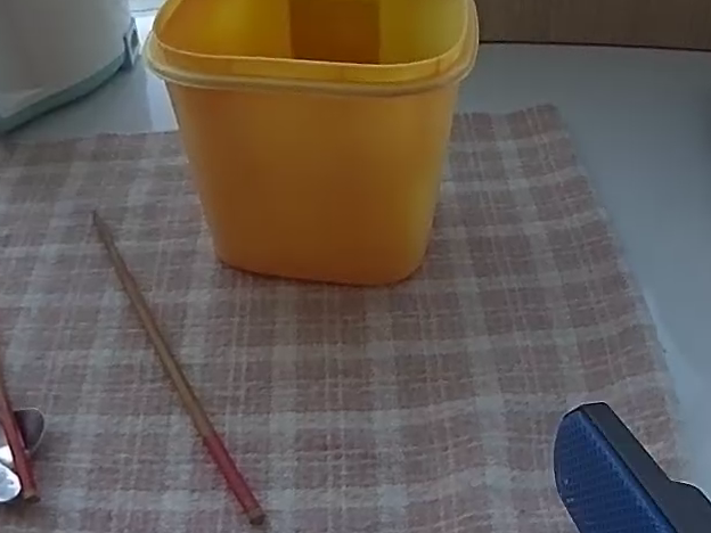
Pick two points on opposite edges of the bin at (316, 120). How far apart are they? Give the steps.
Physical size ≈ 12.2 cm
Edges: (171, 102), (451, 128)
Size in pixels = sqrt((451 - 171)^2 + (128 - 102)^2) = 281 px
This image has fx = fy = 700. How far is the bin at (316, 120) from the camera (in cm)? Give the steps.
Distance = focal length * physical size / size in pixels = 700 * 12.2 / 281 = 30.4 cm
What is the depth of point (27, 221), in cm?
42.5
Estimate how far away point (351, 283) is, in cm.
36.3
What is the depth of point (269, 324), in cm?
35.5
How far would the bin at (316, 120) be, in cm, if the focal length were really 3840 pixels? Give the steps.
Distance = focal length * physical size / size in pixels = 3840 * 12.2 / 281 = 166.7 cm
